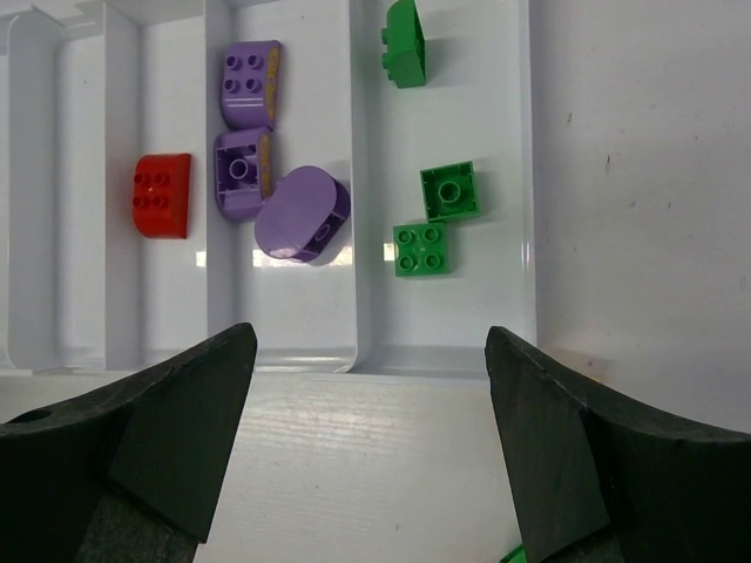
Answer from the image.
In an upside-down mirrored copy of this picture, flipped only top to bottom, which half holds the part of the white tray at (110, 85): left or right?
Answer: left
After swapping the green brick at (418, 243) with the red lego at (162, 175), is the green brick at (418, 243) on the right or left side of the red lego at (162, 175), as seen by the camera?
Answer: left
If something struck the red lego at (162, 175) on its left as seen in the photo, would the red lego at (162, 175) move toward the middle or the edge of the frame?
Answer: the middle
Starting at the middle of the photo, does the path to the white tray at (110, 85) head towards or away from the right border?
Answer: away from
